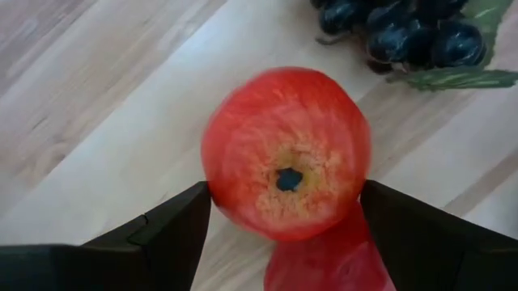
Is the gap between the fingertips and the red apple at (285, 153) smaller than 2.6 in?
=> Yes.
